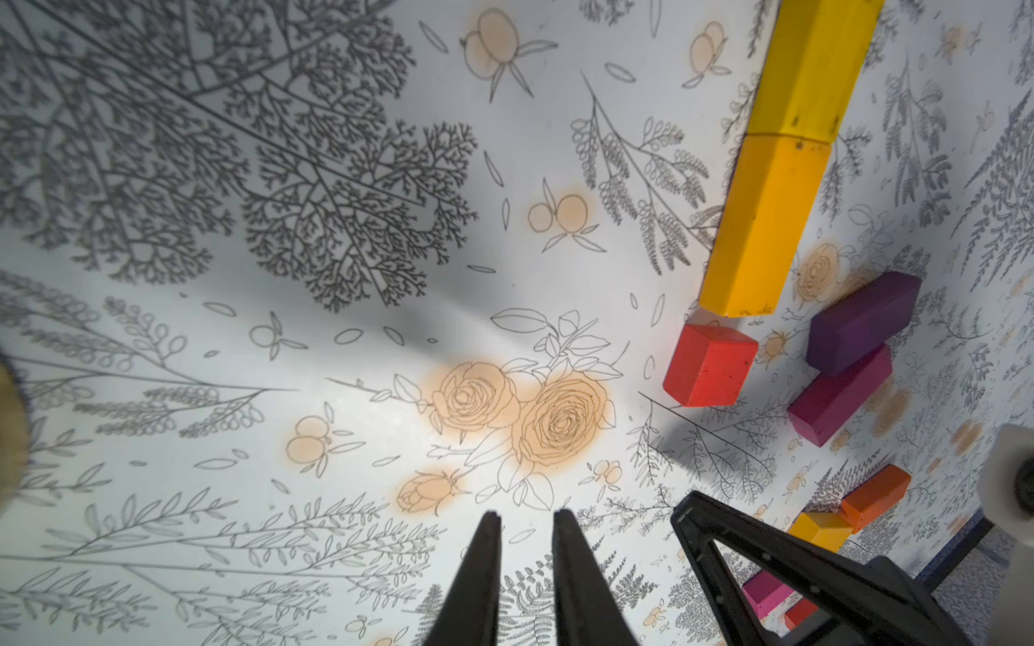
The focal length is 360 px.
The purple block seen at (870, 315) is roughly 31 millimeters across.
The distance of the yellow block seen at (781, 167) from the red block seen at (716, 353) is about 66 millimeters.
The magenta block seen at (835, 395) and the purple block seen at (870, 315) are 46 millimeters apart.
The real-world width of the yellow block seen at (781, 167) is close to 30 millimeters.
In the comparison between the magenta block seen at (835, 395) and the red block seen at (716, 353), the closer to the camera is the red block.
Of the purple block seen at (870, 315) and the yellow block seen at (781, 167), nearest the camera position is the yellow block.
